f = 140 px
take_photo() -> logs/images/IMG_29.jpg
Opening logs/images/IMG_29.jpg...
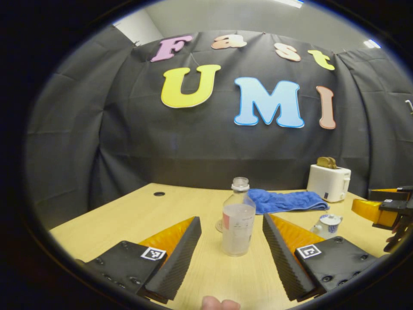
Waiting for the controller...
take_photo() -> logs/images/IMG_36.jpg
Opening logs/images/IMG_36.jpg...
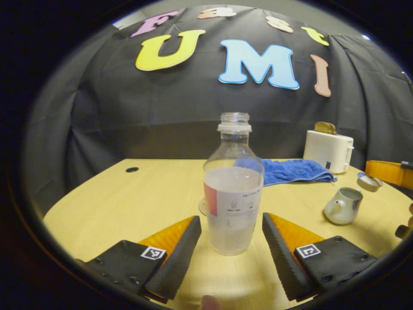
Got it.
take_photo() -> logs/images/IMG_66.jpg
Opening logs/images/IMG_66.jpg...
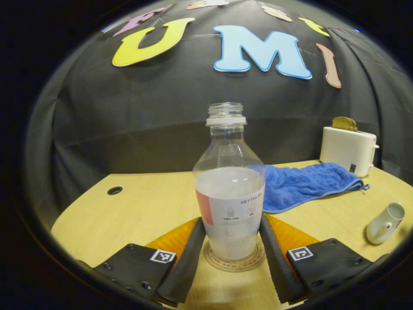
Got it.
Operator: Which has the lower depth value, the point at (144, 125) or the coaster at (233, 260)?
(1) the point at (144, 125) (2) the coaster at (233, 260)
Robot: (2)
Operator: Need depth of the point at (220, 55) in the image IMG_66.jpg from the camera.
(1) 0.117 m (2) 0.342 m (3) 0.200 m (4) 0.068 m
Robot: (2)
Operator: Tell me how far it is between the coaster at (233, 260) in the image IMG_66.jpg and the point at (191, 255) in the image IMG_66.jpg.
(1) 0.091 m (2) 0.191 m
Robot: (1)
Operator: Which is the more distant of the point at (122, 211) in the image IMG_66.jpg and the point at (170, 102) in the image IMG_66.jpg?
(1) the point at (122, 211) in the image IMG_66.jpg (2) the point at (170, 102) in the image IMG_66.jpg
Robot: (2)
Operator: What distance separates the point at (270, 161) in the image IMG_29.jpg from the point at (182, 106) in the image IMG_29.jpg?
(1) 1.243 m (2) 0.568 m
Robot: (2)
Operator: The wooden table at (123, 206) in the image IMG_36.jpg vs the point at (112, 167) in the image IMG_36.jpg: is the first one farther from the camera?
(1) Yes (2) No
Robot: (2)
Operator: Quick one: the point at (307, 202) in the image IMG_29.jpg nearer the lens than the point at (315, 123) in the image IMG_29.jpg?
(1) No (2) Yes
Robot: (2)
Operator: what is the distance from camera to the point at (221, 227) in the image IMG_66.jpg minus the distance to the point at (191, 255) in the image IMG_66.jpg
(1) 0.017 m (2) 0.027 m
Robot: (2)
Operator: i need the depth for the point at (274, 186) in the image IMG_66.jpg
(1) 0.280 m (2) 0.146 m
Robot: (1)
